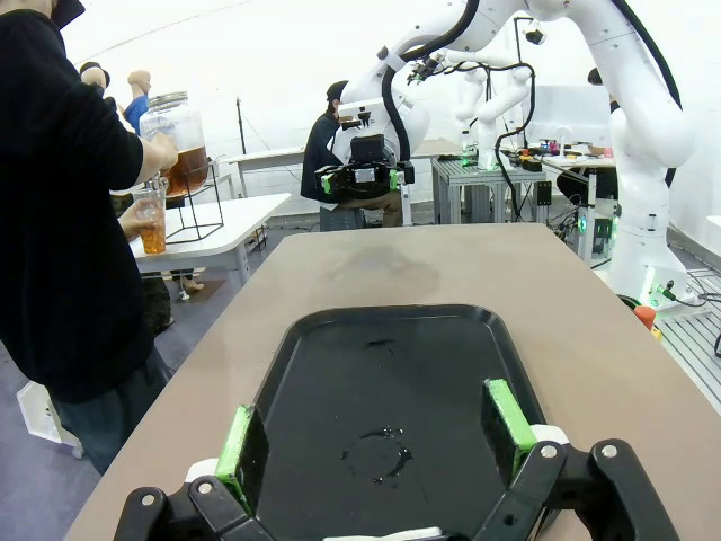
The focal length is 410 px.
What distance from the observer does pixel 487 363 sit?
1.404ft

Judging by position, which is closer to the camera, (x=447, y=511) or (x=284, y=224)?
(x=447, y=511)

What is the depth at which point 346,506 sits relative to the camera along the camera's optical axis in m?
0.28

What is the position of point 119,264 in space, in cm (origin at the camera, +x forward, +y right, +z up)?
(55.7, -39.6, 4.6)

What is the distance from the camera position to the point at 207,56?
130.77 inches

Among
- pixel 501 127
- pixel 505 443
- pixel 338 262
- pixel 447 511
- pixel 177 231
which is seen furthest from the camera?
pixel 501 127

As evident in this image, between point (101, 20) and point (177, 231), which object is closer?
point (177, 231)

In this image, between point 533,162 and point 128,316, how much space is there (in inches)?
95.14

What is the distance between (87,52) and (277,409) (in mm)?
4817

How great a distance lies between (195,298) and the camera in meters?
2.84

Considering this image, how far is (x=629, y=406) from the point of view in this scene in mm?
337

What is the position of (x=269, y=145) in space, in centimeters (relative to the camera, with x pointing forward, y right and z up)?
(384.4, -102.1, 149.0)

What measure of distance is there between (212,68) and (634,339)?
418.8 centimetres

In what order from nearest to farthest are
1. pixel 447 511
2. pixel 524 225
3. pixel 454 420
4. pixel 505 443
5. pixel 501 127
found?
pixel 505 443 → pixel 447 511 → pixel 454 420 → pixel 524 225 → pixel 501 127

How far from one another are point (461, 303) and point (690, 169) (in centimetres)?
353.4

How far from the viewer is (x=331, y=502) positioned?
28.6 cm

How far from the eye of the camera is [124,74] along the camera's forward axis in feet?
10.72

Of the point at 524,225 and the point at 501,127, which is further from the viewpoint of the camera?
the point at 501,127

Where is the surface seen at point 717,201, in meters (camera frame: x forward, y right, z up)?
(2.325, 2.754, 0.732)

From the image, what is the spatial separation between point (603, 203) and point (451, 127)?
5.982ft

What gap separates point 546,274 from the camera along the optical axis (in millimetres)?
621

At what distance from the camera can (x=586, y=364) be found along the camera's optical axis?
40.4 centimetres

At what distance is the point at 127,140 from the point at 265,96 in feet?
11.90
